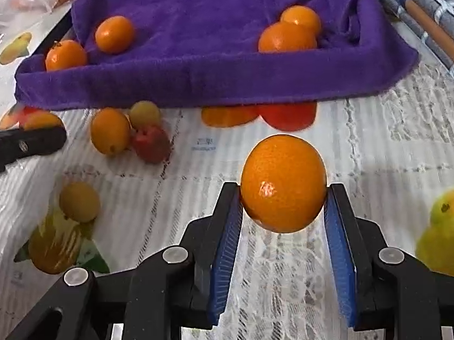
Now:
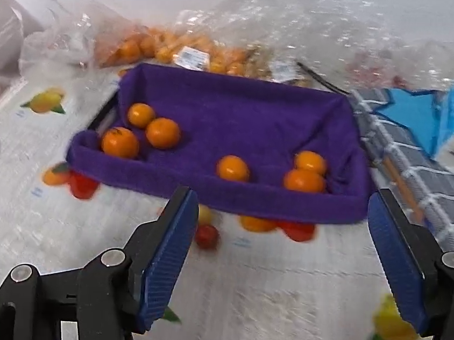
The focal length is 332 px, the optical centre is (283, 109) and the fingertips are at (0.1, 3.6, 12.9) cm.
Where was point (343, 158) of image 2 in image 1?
[346, 7]
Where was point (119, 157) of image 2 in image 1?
[58, 71]
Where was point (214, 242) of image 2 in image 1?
[163, 150]
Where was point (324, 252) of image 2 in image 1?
[327, 142]
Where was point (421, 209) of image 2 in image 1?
out of view
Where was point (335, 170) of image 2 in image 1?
[337, 25]
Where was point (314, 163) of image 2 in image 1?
[302, 19]
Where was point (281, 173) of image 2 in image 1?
[257, 39]
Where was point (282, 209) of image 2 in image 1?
[256, 86]
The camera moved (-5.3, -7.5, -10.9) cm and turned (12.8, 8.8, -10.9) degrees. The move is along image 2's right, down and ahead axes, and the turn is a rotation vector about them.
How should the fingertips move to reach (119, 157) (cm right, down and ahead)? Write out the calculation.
In image 1: (58, 71)
Lens distortion: too large to triangulate
Depth ≈ 31.9 cm
Right of the camera ≈ -17.3 cm
Down from the camera ≈ 5.1 cm
Offset = (right, down, depth) − fingertips = (-17.3, 5.1, 31.9) − (0.1, 3.6, 12.9) = (-17.4, 1.5, 19.0) cm
If I closed now, would that point be between the fingertips? no
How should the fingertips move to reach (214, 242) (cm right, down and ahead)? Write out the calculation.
In image 1: (163, 150)
Lens distortion: large, but it has little effect on this depth
Corrected for the turn = (163, 150) rotated by (-12.8, -8.8, 10.9) degrees = (80, 202)
Disparity in x = 80 − 214 = -134 px
Pixels from centre = 80 − 283 = -203 px
Depth = (focal length × move right − pixels from centre × move ahead) / disparity = (332 × (-5.3) − (-203) × (-10.9)) / (-134) = (-1759.6 − 2212.7) / (-134) = -3972.3 / (-134) = 29.6 cm
Right of the camera ≈ -6.6 cm
Down from the camera ≈ 12.8 cm
Offset = (right, down, depth) − fingertips = (-6.6, 12.8, 29.6) − (0.1, 3.6, 12.9) = (-6.7, 9.2, 16.7) cm
If I closed now, would that point be between the fingertips? no
